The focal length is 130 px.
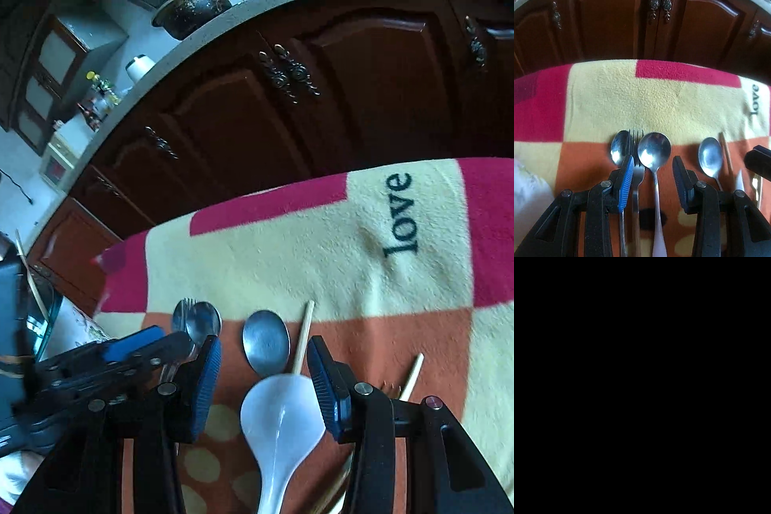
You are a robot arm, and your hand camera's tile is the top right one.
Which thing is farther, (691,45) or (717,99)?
(691,45)

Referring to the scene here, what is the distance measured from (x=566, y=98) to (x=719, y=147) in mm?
211

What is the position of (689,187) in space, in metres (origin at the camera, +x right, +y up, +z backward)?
(0.029, -0.037, -0.074)

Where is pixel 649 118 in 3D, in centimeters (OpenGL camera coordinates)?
(0.9, 1.2, -16.2)

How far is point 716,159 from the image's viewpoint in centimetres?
14.6

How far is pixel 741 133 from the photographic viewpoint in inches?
6.44

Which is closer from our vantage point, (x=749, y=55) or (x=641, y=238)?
(x=641, y=238)

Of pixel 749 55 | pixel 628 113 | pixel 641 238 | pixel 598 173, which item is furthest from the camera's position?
pixel 749 55

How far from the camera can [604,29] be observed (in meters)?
0.404

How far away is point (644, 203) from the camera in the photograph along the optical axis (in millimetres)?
127

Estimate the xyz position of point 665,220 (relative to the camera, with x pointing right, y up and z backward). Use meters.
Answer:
(0.023, -0.099, -0.118)

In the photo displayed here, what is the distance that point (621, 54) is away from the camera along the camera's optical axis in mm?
513

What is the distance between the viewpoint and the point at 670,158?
0.153 meters

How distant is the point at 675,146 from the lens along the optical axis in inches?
6.29

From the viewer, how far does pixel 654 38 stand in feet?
1.470

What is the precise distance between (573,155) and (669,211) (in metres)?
0.130

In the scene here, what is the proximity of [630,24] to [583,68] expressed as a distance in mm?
395

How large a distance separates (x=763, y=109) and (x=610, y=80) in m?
0.252

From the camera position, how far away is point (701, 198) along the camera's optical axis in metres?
0.065

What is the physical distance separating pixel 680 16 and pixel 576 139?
1.695 ft

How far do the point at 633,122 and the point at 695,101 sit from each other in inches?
3.33

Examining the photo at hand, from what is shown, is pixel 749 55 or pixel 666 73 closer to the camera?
pixel 666 73

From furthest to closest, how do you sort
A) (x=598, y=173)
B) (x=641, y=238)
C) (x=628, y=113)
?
(x=628, y=113) → (x=598, y=173) → (x=641, y=238)
